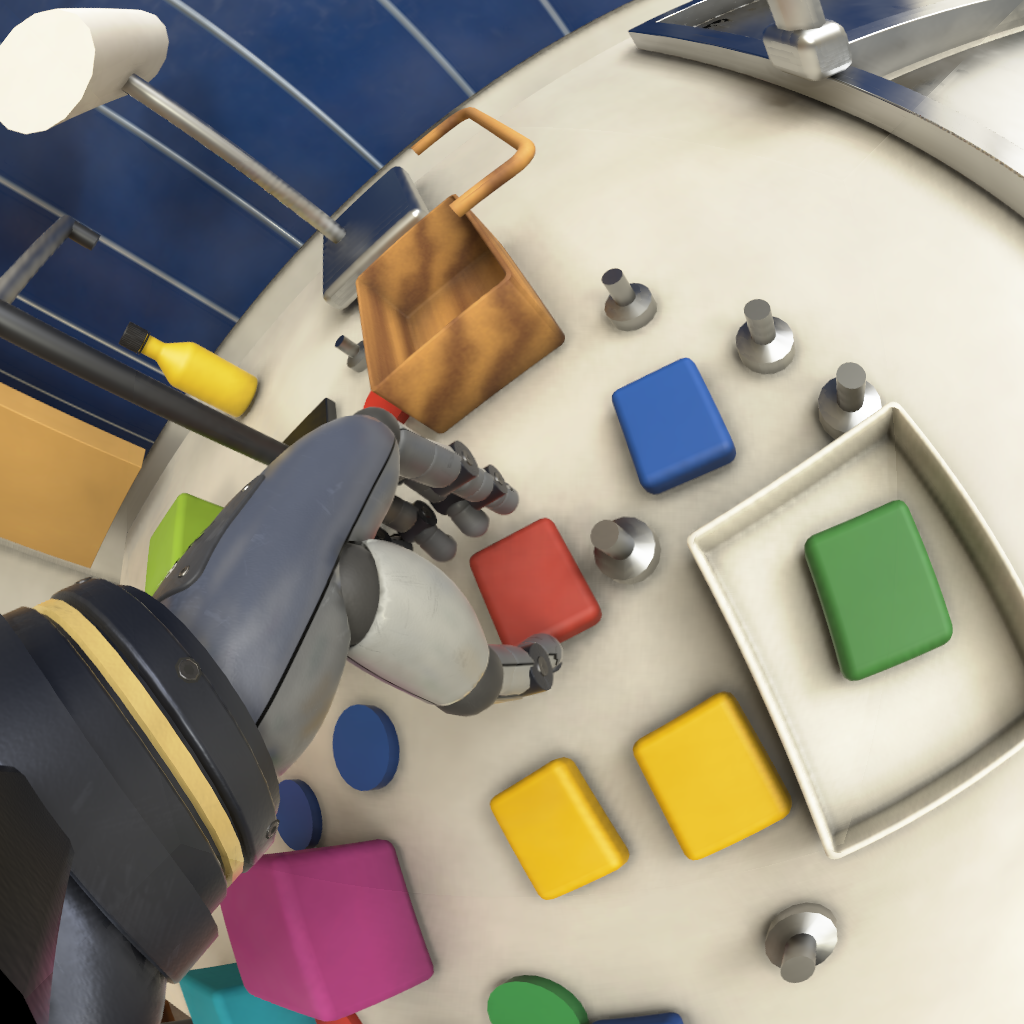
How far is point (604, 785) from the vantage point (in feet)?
0.593

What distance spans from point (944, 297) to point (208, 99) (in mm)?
818

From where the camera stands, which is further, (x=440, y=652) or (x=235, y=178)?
(x=235, y=178)

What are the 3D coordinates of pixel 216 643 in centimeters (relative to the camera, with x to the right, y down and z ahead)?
(-4.7, 2.1, 6.6)

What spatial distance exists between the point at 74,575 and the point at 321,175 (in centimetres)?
130.7

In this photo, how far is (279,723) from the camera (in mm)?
68

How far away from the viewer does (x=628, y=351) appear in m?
0.244

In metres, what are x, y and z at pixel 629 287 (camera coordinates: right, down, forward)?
(0.061, -0.116, 0.231)

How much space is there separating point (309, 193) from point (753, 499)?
758 mm

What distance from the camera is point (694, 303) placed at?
23.0 cm

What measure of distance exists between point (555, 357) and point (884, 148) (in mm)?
265

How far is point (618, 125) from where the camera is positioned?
0.322 m

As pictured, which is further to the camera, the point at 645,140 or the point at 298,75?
the point at 298,75

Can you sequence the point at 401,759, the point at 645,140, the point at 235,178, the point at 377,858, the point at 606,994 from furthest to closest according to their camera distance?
the point at 235,178 → the point at 645,140 → the point at 401,759 → the point at 377,858 → the point at 606,994

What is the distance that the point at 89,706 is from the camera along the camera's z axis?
40 millimetres

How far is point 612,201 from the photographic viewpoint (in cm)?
29.1

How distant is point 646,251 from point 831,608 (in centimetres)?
22.6

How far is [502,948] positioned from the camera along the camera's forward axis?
17.2 centimetres

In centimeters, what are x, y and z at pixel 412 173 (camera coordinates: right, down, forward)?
(-15.6, -53.0, 63.1)

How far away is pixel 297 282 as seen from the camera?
720 mm

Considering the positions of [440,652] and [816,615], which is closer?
[440,652]

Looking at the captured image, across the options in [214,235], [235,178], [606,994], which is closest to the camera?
[606,994]

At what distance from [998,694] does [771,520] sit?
0.387 feet
